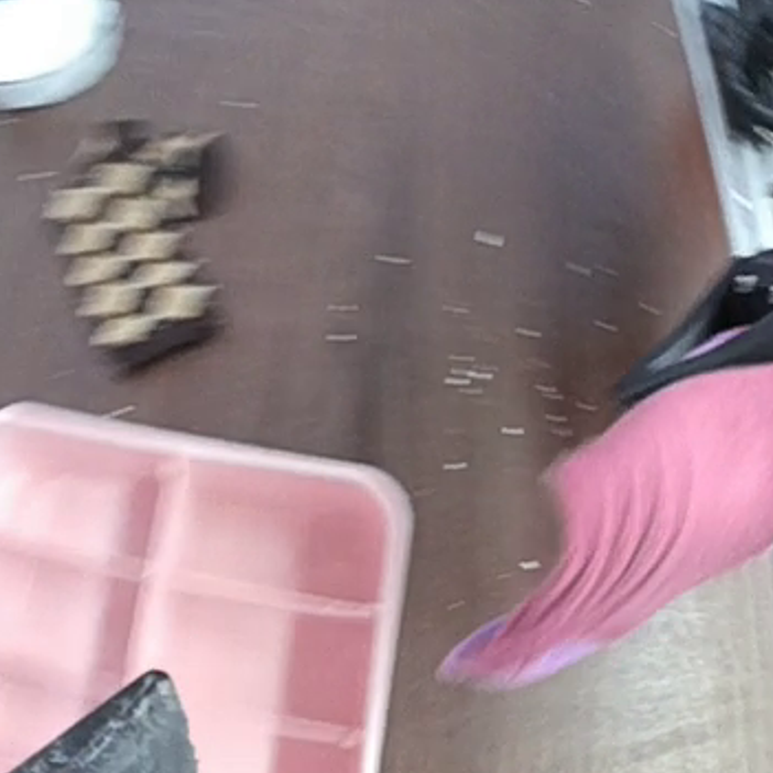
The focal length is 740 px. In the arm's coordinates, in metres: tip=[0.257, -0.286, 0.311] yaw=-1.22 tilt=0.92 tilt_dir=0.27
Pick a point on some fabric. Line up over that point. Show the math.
Fabric: at (683, 492)
Where the gripper would land: (439, 714)
Offset right in the image: about 0.055 m
Offset up in the image: about 0.057 m
Image right, in the arm's axes = (cos(yaw), sin(yaw)) = (cos(-1.22), sin(-1.22)) = (0.344, -0.939)
Image up, in the arm's axes = (-sin(yaw), cos(yaw)) = (0.939, 0.344)
Move = offset right * image right + offset up * image up = 0.055 * (0.344, -0.939) + 0.057 * (0.939, 0.344) = (0.072, -0.032) m
New position = tip + move = (0.257, -0.286) + (0.072, -0.032) = (0.329, -0.318) m
Distance to move = sqrt(0.072^2 + (-0.032)^2) = 0.079 m
Lined up already (within 0.02 m)? 0.079 >= 0.02, so no
